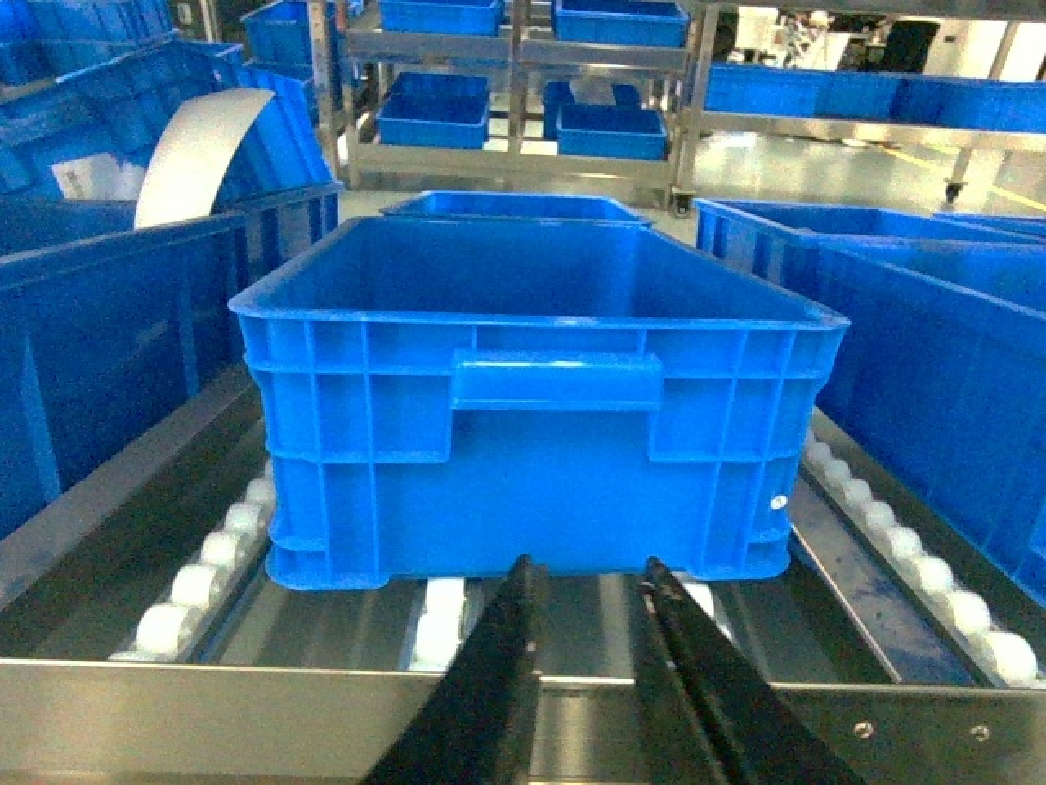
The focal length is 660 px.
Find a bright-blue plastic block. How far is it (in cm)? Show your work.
Position in the image: (579, 396)
Opposite edges: (263, 405), (817, 391)
Size in pixels = √((817 − 263)² + (405 − 391)²) = 554 px
Actual size ≈ 28.9 cm
Depth = focal length × actual size / size in pixels = 660 × 28.9 / 554 = 34.4 cm
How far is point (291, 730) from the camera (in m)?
0.302
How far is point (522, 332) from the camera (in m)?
0.316
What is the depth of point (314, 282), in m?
0.446
